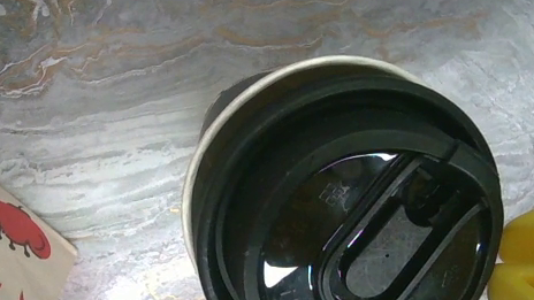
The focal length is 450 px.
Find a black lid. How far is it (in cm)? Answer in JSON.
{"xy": [350, 233], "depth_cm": 10.8}
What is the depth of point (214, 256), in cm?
11.3
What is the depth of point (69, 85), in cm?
20.8
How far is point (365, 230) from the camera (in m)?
0.110
